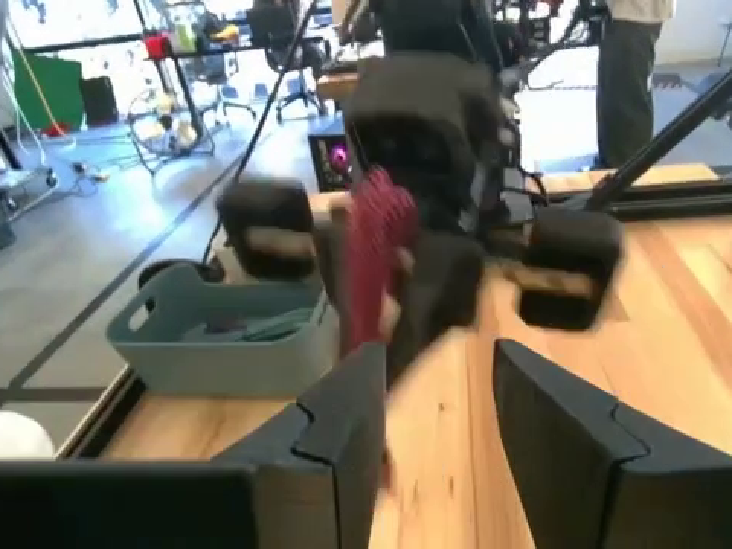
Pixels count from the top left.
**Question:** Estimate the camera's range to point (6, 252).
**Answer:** Estimated at 123.3 in.

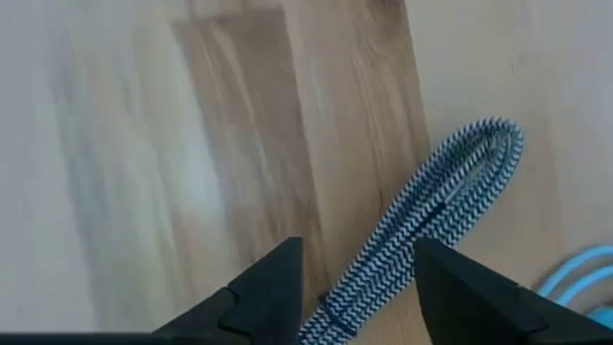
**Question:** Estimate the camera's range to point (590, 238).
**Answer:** Estimated at 5.5 in.

